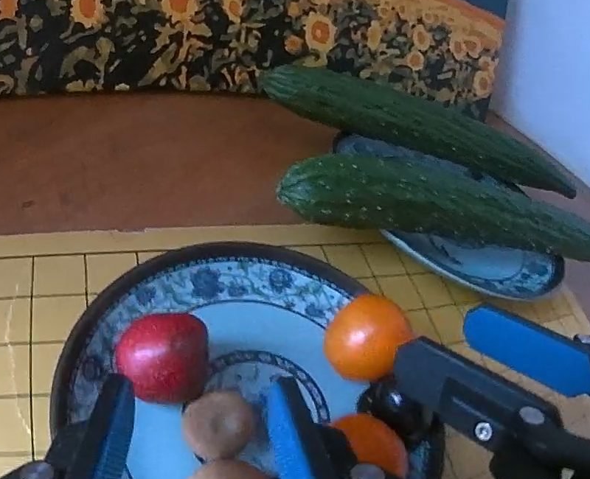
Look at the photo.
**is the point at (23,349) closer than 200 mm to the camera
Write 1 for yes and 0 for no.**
1

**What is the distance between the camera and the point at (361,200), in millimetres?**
~196 mm.

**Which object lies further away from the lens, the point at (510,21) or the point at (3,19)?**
The point at (510,21).

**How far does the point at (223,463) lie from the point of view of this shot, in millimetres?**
~121 mm.

